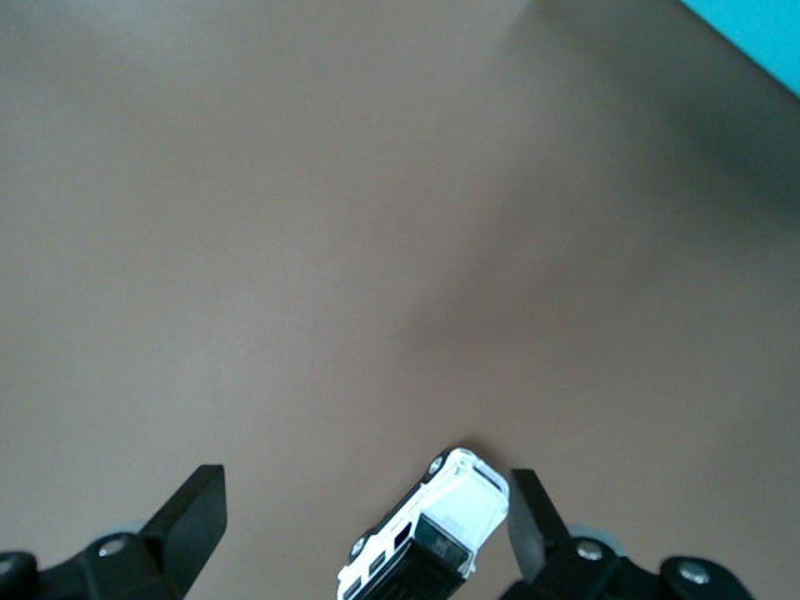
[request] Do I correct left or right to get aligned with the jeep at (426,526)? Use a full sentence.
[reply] To line up with the jeep at (426,526), the gripper must shift right.
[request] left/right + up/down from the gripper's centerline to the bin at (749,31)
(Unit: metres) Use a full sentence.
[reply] The in-plane displacement between the gripper axis and the bin at (749,31) amounts to 0.196m to the right and 0.191m up.
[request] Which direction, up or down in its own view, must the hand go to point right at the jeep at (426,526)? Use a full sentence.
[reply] In this camera frame, the fingers aim at the jeep at (426,526) once they move down.
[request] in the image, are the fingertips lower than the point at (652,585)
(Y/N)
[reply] N.
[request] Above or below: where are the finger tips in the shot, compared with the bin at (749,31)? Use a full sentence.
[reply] In the shot, the finger tips are below the bin at (749,31).
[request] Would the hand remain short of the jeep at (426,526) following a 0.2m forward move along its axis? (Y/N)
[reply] N
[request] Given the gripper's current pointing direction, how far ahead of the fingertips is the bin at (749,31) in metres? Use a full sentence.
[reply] Projected onto the approach axis, the distance from the fingertips to the bin at (749,31) comes to 0.112m.
